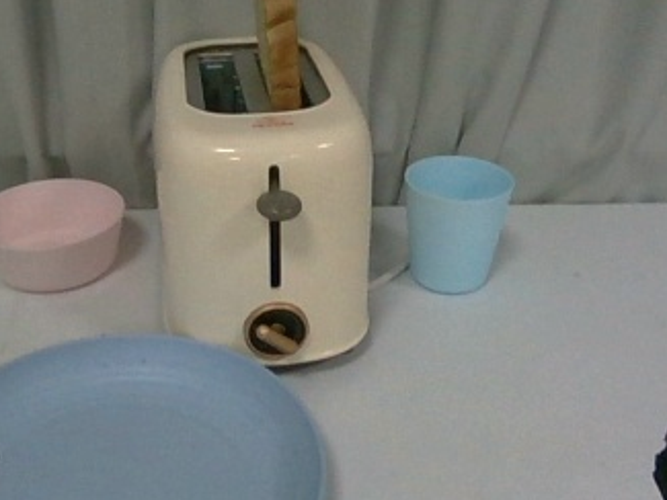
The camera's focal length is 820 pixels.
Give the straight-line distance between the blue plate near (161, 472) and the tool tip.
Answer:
The gap is 36.8 centimetres.
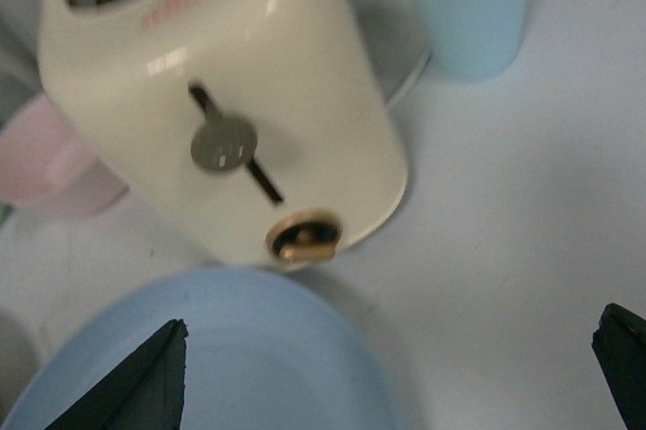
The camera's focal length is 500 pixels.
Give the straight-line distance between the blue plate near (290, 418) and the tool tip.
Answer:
The gap is 18.0 centimetres.
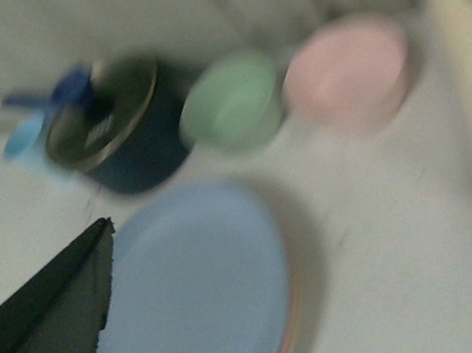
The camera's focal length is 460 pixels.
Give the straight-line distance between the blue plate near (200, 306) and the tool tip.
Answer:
The gap is 34.3 centimetres.
